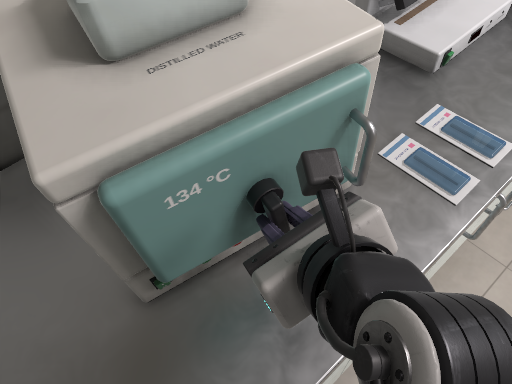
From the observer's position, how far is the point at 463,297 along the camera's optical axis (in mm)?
189

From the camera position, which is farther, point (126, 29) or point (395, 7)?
point (395, 7)

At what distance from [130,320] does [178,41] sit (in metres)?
0.344

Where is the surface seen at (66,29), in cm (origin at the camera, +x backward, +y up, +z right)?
(-39.1, 17.0, -19.8)

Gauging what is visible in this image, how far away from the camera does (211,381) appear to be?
43.2 cm

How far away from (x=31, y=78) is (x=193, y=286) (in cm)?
30.5

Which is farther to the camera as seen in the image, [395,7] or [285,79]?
[395,7]

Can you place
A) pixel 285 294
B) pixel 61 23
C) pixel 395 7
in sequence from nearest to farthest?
pixel 285 294, pixel 61 23, pixel 395 7

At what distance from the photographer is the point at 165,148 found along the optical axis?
1.035 feet

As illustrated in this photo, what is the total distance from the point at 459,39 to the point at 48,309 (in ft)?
2.653

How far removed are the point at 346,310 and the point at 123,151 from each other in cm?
20.2

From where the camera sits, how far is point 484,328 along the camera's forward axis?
16.8 centimetres

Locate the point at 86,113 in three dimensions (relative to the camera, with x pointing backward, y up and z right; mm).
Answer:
(-311, 65, -141)

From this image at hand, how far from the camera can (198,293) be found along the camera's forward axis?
495 mm

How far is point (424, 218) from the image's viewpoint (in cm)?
53.4

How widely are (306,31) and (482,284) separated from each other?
138.6 centimetres

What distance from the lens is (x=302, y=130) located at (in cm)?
34.9

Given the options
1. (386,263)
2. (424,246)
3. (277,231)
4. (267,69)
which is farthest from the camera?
(424,246)

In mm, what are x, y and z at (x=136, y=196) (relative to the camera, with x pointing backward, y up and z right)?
(-294, -4, -94)

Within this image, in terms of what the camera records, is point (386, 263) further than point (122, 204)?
No

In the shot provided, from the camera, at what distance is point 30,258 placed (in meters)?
0.545

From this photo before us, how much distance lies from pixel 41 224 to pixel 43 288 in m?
0.111

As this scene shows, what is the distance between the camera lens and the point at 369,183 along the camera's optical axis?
1.892 ft
